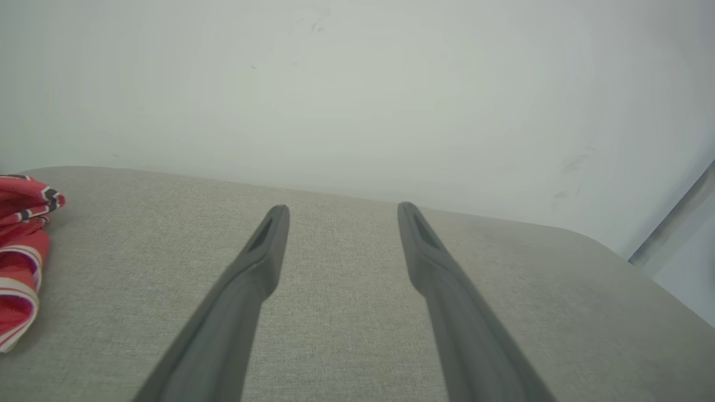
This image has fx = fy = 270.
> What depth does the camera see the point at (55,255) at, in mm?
241 mm, roughly.
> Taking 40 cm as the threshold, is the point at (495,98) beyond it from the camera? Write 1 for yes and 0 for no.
1
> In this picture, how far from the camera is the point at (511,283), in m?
It's about 0.353 m away.
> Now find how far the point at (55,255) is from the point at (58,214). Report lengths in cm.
The distance is about 7.6 cm.
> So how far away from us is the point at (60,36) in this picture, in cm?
It's about 44.8 cm away.
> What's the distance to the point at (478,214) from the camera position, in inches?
I'd estimate 29.8 in.
